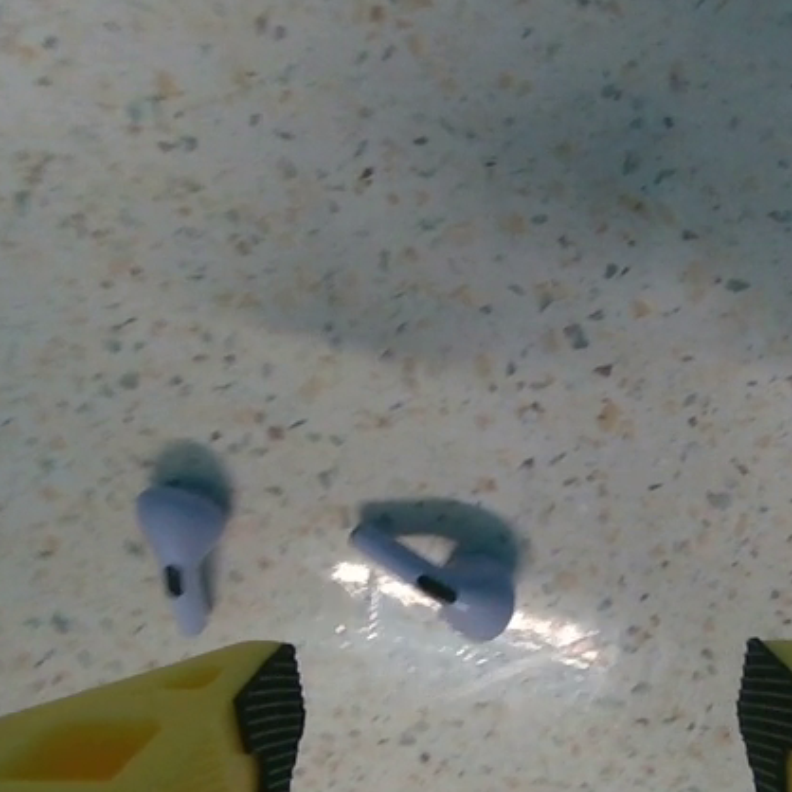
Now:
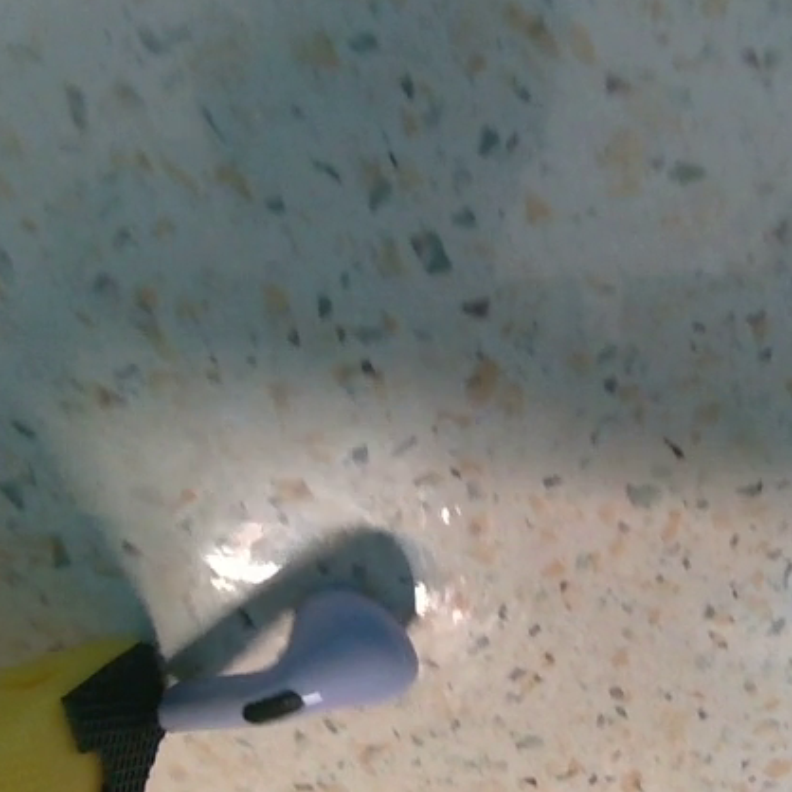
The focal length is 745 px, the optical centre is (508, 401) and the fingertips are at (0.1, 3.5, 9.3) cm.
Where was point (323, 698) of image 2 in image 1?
[465, 610]
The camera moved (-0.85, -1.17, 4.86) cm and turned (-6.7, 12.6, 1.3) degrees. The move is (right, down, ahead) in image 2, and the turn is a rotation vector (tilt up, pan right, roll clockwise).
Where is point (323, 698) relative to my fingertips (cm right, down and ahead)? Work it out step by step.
Same point in image 1: (465, 610)
Lens distortion: small
Without the rotation = (465, 610) rotated by (6.7, -12.6, -1.3) degrees = (303, 527)
Parallax in y = 527 - 698 = -171 px
Pixels from centre = 527 - 401 = 126 px
Depth = (focal length * move down - pixels from centre * move ahead) / parallax = (745 * (-1.17) - 126 * 4.86) / (-171) = (-871.65 - 612.36) / (-171) = -1484.01 / (-171) = 8.7 cm
Right of the camera = (x - centre x) * depth / focal length = (323 - 508) * 8.7 / 745 = -2.2 cm
Down from the camera = (y - centre y) * depth / focal length = (698 - 401) * 8.7 / 745 = 3.5 cm
Offset = (right, down, depth) - fingertips = (-2.2, 3.5, 8.7) - (0.1, 3.5, 9.3) = (-2.3, 0.0, -0.6) cm
Is that point where the fingertips would close? maybe
